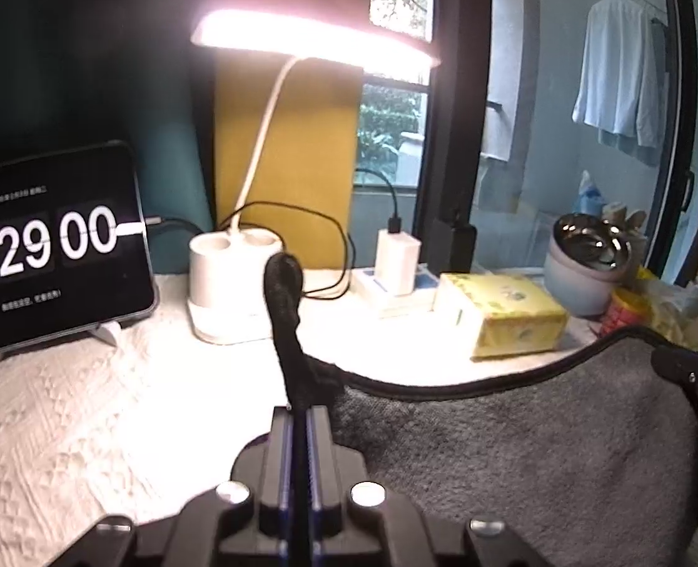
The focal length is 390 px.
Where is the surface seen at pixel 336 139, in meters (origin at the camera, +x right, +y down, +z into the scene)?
(-0.009, -0.139, 0.353)

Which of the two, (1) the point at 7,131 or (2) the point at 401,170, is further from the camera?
(2) the point at 401,170

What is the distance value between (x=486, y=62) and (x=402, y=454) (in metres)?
0.576

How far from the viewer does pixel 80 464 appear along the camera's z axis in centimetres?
18.0

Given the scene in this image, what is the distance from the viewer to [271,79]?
1.022ft

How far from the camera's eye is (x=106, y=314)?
30.3 cm

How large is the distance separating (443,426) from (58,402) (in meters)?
0.270

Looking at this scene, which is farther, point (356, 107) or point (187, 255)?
point (187, 255)

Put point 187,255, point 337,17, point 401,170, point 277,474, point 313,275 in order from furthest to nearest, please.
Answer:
point 401,170
point 313,275
point 187,255
point 337,17
point 277,474

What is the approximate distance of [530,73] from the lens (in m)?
1.904

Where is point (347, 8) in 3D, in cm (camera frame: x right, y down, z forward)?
(0.9, -25.2, 28.4)

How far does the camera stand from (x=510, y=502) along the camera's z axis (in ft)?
0.448

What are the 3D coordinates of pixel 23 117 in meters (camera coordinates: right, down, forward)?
(-0.314, -0.182, 0.254)

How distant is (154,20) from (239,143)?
0.498ft

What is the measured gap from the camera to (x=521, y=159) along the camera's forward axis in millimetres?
2144

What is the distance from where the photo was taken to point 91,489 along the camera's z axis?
0.546 ft

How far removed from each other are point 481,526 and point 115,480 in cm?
21.6

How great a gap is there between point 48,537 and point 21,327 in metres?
0.206

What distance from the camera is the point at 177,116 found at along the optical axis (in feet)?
1.040

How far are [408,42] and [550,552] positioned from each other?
279 millimetres

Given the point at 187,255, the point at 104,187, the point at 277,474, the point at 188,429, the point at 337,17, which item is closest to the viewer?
the point at 277,474

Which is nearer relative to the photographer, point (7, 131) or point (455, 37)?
point (7, 131)

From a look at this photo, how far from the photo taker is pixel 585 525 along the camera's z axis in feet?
0.421
